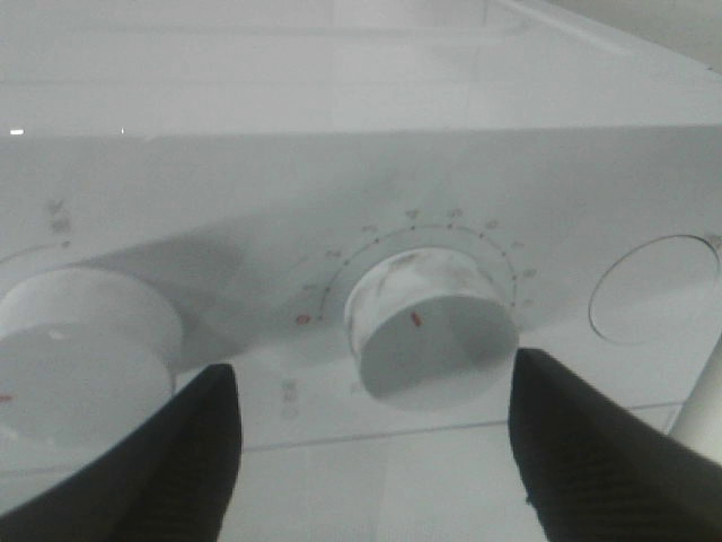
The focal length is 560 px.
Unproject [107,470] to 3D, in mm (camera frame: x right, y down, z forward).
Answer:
(-35, 30, 79)

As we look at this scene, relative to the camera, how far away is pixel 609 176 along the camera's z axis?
118 mm

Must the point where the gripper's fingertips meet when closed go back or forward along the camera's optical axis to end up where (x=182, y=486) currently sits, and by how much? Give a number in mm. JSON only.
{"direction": "back", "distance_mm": 28}

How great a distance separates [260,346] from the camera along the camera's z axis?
132 millimetres

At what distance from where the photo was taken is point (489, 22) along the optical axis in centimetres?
17.3

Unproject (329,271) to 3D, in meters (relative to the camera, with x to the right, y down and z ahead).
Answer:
(-0.007, 0.004, 0.121)

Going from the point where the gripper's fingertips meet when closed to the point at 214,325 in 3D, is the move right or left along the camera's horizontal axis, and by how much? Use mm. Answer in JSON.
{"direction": "left", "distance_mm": 38}

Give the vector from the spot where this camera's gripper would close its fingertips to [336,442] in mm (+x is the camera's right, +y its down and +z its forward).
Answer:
(-12, 14, 40)

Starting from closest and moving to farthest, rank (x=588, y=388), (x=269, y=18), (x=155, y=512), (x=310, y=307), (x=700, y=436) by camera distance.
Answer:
(x=155, y=512), (x=588, y=388), (x=310, y=307), (x=269, y=18), (x=700, y=436)

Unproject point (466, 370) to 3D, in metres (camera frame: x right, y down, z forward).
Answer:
(0.023, 0.026, 0.122)

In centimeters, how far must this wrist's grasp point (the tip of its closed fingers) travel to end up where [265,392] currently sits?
3.9

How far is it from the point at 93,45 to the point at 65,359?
0.072 meters

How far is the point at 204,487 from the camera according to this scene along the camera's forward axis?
0.321 feet

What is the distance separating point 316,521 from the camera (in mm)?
179

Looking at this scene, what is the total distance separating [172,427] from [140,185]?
0.044 meters

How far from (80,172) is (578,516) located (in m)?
0.102

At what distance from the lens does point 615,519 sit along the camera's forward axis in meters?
0.076

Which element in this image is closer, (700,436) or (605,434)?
(605,434)

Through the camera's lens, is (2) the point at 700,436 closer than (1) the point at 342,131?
No

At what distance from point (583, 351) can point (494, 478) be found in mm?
55

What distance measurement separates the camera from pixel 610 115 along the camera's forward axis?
116mm

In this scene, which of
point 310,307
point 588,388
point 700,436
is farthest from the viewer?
point 700,436

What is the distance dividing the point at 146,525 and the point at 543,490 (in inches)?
2.67

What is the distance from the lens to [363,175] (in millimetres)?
110

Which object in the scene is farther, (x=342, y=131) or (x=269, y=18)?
(x=269, y=18)

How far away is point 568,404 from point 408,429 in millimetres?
71

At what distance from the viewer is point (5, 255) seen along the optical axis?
0.361 feet
